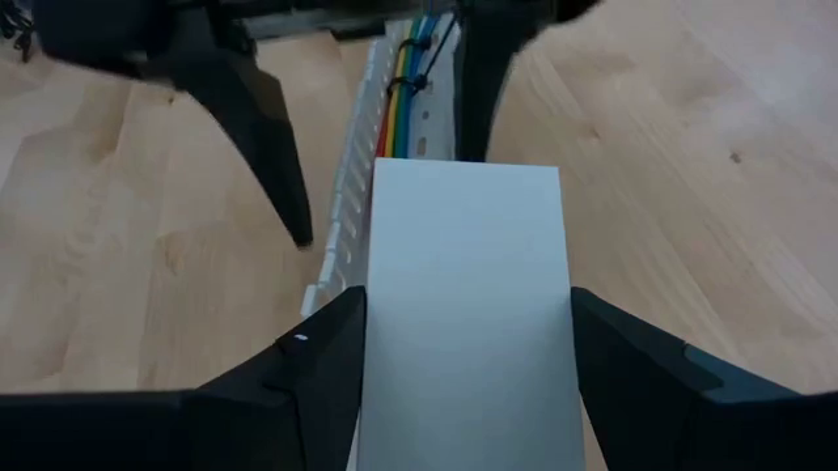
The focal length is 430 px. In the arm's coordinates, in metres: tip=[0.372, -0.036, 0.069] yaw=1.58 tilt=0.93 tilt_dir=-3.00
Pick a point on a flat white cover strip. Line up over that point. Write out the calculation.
Flat white cover strip: pixel (466, 301)
Going straight down, the gripper lands at: (463, 309)
Gap right in the picture ≈ 0.001 m
Gap up in the picture ≈ -0.001 m
Picture right, in the arm's axes = (cos(yaw), sin(yaw)) = (cos(1.58), sin(1.58)) = (-0.009, 1.000)
Picture up, in the arm's axes = (-sin(yaw), cos(yaw)) = (-1.000, -0.009)
Move = gap right × picture right + gap up × picture up = 0.001 × (-0.009, 1.000) + (-0.001) × (-1.000, -0.009) = (0.001, 0.001) m
Goal = tip + move = (0.372, -0.036) + (0.001, 0.001) = (0.373, -0.035) m
Distance to move = √(0.001² + 0.001²) = 0.001 m
Lined up before the move (within 0.02 m)? 0.001 < 0.02, so yes
